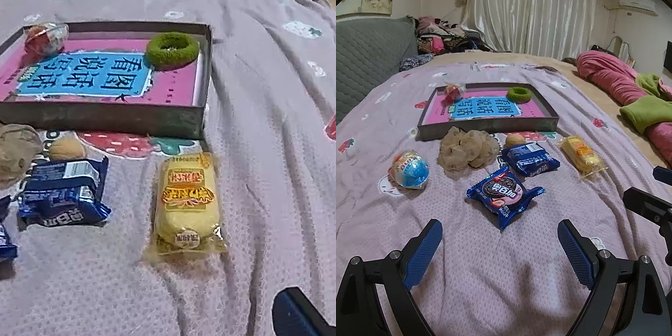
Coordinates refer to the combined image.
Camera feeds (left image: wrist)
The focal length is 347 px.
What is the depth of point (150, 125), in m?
0.336
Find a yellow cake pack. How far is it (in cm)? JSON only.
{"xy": [185, 204], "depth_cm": 22.6}
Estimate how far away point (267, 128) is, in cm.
32.5
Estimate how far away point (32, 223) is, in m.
0.256
